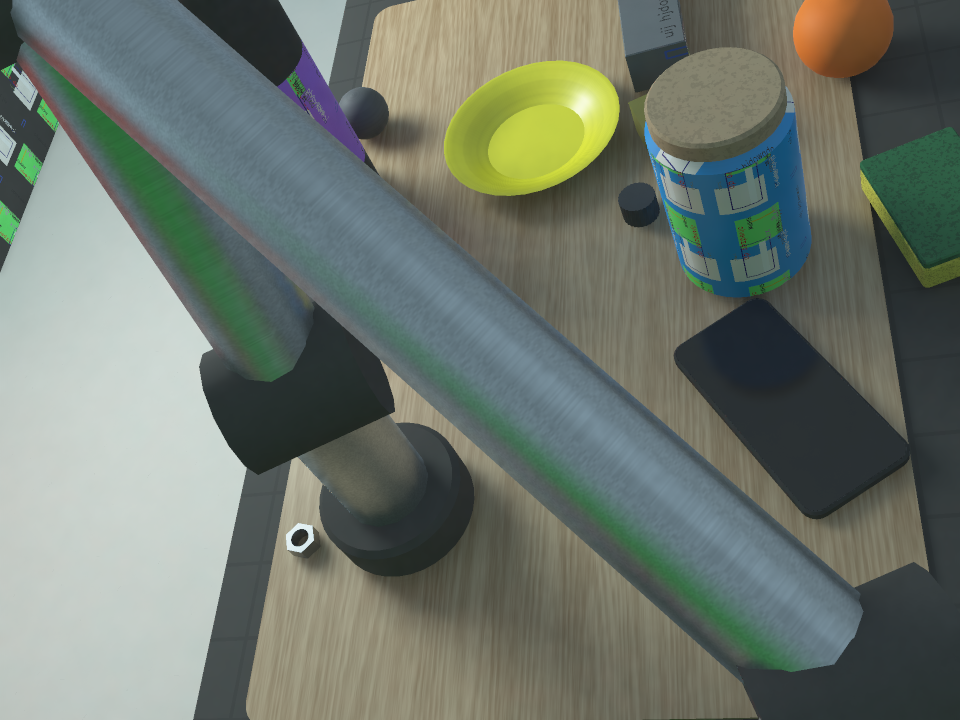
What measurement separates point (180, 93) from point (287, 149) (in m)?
0.048

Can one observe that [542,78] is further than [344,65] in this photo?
No

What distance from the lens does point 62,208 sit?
224.2cm

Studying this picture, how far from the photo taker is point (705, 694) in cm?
59.3

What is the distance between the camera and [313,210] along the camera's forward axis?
422 mm

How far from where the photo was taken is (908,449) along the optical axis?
62.4 centimetres

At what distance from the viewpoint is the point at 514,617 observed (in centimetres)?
65.3

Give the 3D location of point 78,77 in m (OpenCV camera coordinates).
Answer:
(-0.163, -0.114, 0.447)

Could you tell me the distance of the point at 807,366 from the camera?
2.207ft

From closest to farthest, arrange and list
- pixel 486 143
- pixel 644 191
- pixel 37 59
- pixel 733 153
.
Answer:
1. pixel 37 59
2. pixel 733 153
3. pixel 644 191
4. pixel 486 143

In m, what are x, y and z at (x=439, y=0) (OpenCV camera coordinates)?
(-0.037, -0.329, 1.011)

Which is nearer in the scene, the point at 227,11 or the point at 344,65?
the point at 227,11

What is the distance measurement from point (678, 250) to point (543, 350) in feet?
1.090

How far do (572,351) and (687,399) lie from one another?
0.288 metres

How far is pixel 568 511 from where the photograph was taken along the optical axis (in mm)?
417

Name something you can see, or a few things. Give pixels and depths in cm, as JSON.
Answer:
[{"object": "jar", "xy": [729, 170], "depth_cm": 62.3}, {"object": "phone", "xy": [791, 408], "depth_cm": 66.1}]

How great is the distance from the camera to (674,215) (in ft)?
2.241

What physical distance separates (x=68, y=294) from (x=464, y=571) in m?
1.622
